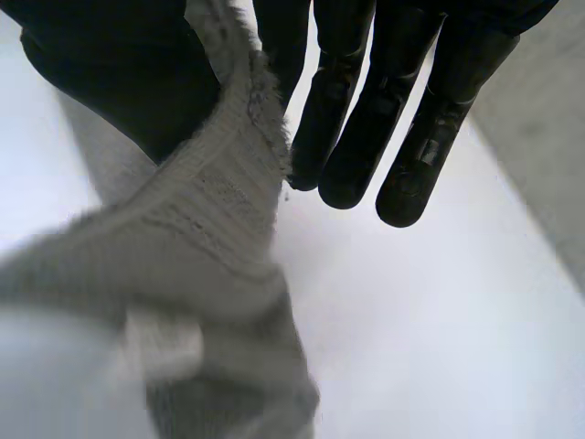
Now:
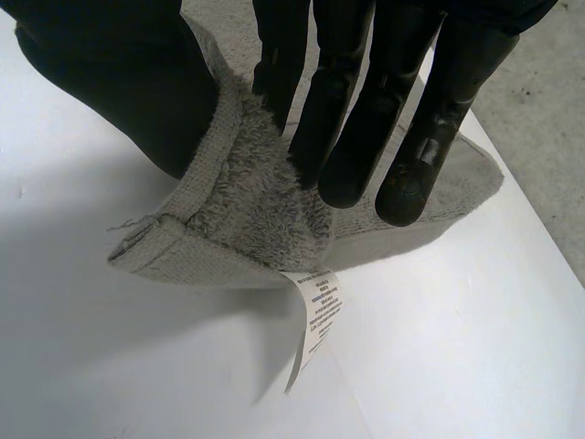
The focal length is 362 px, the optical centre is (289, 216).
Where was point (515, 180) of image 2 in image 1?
[525, 207]
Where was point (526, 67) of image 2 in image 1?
[534, 102]
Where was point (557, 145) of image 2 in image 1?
[564, 176]
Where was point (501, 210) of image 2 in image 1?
[503, 241]
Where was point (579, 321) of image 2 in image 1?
[579, 342]
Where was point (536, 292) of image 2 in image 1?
[530, 317]
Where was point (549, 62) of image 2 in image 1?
[556, 99]
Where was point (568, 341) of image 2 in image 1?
[561, 362]
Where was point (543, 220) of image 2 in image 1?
[553, 245]
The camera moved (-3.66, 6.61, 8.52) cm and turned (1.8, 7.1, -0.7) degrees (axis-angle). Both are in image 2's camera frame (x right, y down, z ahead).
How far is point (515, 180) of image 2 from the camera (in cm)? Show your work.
Same point in image 1: (525, 207)
Lens distortion: small
Without the rotation = (525, 207) rotated by (-1.8, -7.1, 0.7) degrees = (466, 221)
Parallax in x = 466 - 515 = -49 px
Pixels from centre = 466 - 289 = 177 px
Depth = (focal length * move right - pixels from centre * move ahead) / parallax = (362 * (-3.66) - 177 * 8.52) / (-49) = (-1324.92 - 1508.04) / (-49) = -2832.96 / (-49) = 57.8 cm
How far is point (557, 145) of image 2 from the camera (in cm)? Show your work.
Same point in image 1: (564, 176)
Lens distortion: small
Without the rotation = (564, 176) rotated by (-1.8, -7.1, 0.7) degrees = (499, 193)
Parallax in x = 499 - 557 = -58 px
Pixels from centre = 499 - 289 = 210 px
Depth = (focal length * move right - pixels from centre * move ahead) / parallax = (362 * (-3.66) - 210 * 8.52) / (-58) = (-1324.92 - 1789.2) / (-58) = -3114.12 / (-58) = 53.7 cm
